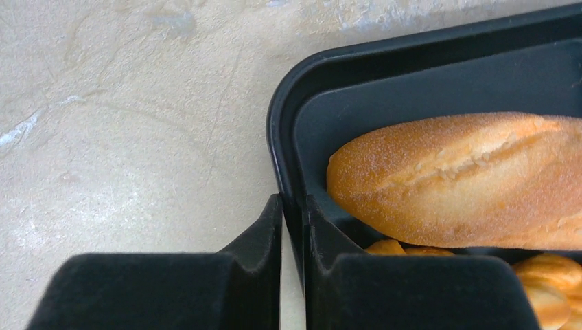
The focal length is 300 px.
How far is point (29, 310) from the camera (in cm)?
14.6
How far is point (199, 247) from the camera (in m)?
0.158
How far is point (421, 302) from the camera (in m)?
0.031
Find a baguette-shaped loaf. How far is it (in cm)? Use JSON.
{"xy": [465, 180], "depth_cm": 12.6}
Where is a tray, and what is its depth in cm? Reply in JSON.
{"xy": [499, 64], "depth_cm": 17.4}
